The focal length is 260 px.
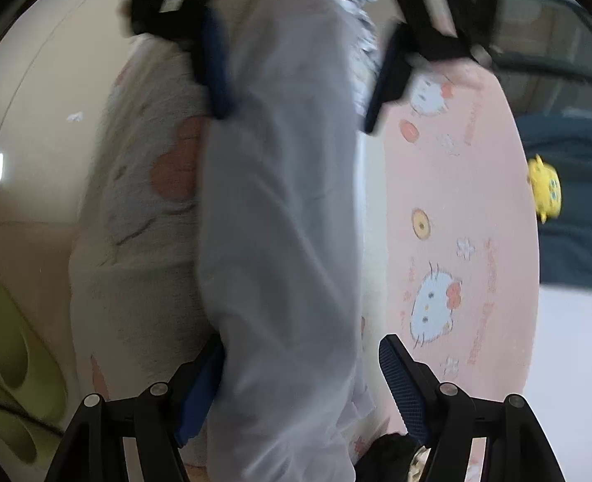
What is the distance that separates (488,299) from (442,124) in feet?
1.403

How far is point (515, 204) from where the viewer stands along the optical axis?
1.470 ft

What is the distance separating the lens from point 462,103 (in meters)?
0.491

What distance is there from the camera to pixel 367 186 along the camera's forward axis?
28.0cm

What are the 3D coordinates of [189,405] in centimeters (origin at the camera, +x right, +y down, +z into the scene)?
(-3.4, 4.9, 6.2)

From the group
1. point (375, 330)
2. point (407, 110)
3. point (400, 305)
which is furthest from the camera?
point (407, 110)

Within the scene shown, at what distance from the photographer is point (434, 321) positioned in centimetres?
46.4

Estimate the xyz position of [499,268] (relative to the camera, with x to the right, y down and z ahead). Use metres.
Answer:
(0.468, 0.052, 0.448)

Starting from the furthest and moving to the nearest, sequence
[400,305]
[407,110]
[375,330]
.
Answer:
[407,110] → [400,305] → [375,330]

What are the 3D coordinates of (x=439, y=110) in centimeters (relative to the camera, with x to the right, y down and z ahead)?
(35.1, -33.6, 50.4)

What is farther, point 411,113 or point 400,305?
point 411,113

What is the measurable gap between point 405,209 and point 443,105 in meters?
0.346

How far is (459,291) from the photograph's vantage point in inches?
18.17

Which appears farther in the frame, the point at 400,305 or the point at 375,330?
the point at 400,305

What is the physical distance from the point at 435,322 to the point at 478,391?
25.0cm

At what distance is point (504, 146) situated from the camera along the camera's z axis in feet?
1.520

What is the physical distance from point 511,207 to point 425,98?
1.117 feet

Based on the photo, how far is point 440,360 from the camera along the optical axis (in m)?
0.464

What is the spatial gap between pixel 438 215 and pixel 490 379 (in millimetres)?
436

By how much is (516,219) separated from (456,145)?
23.4 cm

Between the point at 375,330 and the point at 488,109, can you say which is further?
the point at 488,109

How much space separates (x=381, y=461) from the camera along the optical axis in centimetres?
24.0

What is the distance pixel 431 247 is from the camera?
459mm
